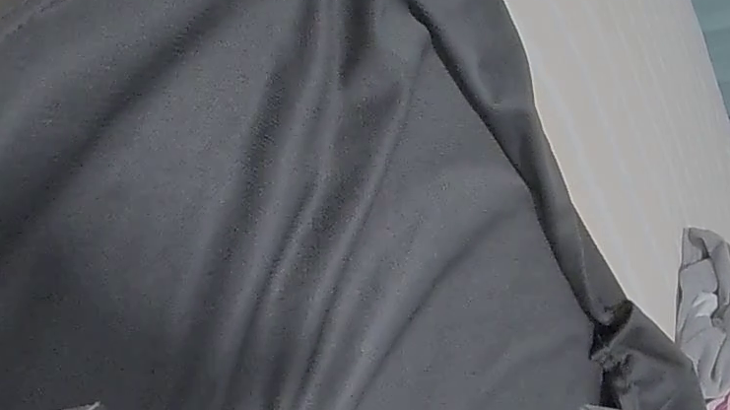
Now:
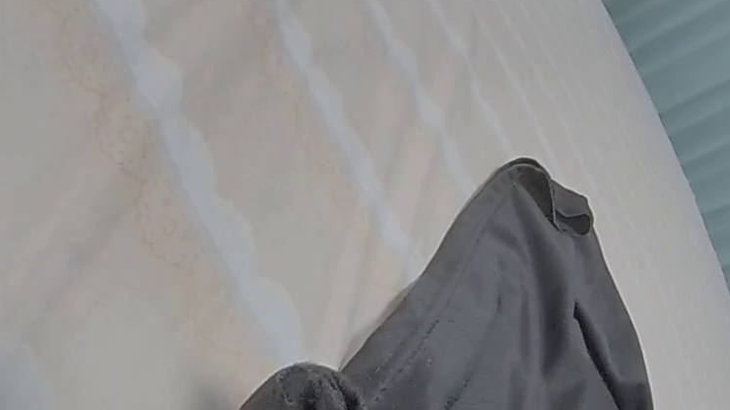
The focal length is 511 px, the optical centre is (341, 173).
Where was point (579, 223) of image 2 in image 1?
out of view
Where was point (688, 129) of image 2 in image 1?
out of view
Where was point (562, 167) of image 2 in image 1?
out of view
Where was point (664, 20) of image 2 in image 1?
out of view
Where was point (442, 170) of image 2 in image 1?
out of view
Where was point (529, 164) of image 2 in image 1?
out of view
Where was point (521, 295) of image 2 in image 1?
out of view
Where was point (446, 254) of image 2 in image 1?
out of view
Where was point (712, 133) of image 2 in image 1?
out of view
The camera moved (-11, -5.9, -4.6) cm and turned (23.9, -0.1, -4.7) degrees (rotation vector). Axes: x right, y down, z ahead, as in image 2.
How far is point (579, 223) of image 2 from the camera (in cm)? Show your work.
Match in image 1: out of view, so can't triangulate
Depth: about 34.8 cm
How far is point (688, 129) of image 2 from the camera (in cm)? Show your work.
Match in image 1: out of view, so can't triangulate
Depth: about 141.4 cm
